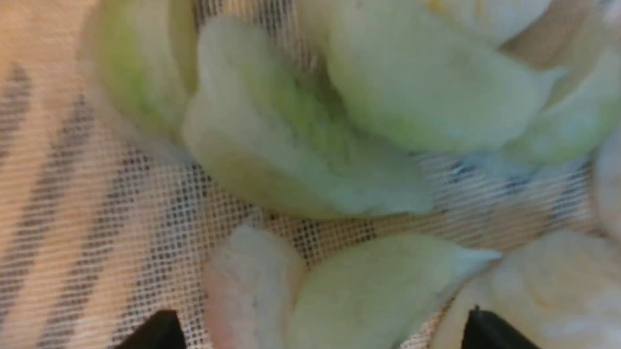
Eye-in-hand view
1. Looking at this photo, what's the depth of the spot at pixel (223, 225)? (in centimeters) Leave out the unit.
13.9
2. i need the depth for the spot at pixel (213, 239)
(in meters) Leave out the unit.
0.139
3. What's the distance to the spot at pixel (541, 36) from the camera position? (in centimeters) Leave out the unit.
14.9
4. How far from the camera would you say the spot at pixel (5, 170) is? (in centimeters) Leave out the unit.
12.9
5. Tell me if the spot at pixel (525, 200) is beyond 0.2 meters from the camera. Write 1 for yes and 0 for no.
0
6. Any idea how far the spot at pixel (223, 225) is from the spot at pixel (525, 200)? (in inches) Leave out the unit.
3.0
